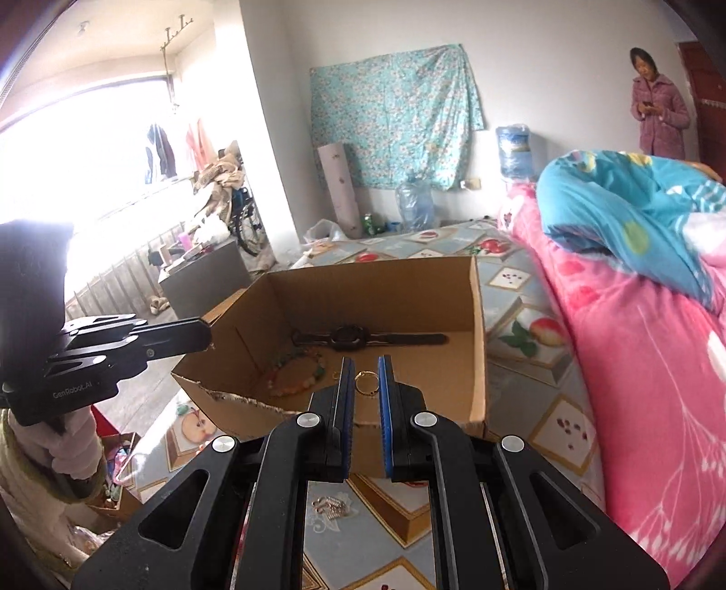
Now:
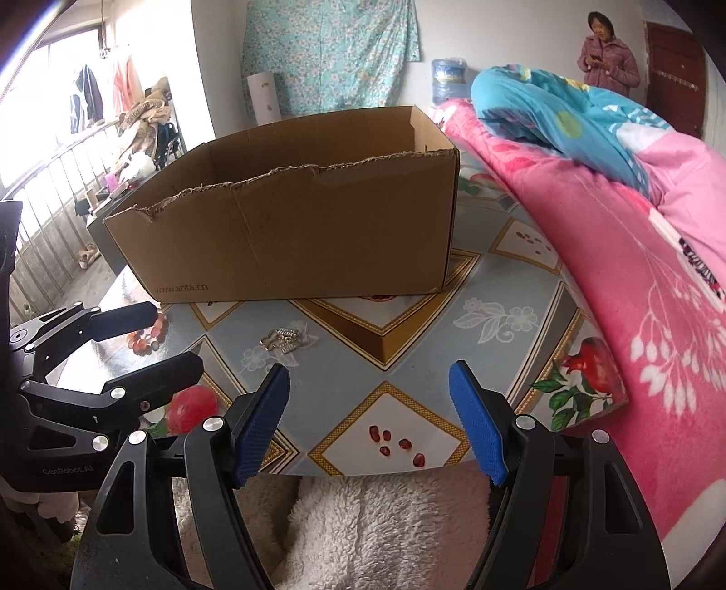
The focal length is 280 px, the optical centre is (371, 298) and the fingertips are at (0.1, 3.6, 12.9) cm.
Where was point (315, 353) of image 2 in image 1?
[354, 524]
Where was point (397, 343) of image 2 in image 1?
[419, 528]
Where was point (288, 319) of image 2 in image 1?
[336, 490]
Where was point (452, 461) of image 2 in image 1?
out of view
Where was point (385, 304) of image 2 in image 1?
[418, 491]
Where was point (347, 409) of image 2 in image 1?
[369, 570]
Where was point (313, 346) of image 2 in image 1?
[353, 517]
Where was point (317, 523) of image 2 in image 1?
out of view
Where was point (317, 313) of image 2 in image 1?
[361, 489]
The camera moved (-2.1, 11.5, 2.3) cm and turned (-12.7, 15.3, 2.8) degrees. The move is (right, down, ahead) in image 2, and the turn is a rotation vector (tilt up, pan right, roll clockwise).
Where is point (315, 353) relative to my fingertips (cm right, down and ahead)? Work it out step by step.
Match in image 1: (354, 524)
Lens distortion: too large to triangulate
Estimated depth ≈ 18.7 cm
Right of the camera = (x - centre x) * depth / focal length = (315 - 371) * 18.7 / 280 = -3.7 cm
Down from the camera = (y - centre y) * depth / focal length = (353 - 298) * 18.7 / 280 = 3.7 cm
Offset = (right, down, depth) - fingertips = (-3.7, 3.7, 18.7) - (0.1, 3.6, 12.9) = (-3.8, 0.1, 5.8) cm
Would closing now pinch that exact spot? no
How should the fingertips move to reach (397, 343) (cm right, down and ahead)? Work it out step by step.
Match in image 1: (419, 528)
Lens distortion: too large to triangulate
Estimated depth ≈ 18.8 cm
Right of the camera = (x - centre x) * depth / focal length = (397 - 371) * 18.8 / 280 = 1.7 cm
Down from the camera = (y - centre y) * depth / focal length = (343 - 298) * 18.8 / 280 = 3.0 cm
Offset = (right, down, depth) - fingertips = (1.7, 3.0, 18.8) - (0.1, 3.6, 12.9) = (1.6, -0.6, 5.9) cm
Would closing now pinch that exact spot? no
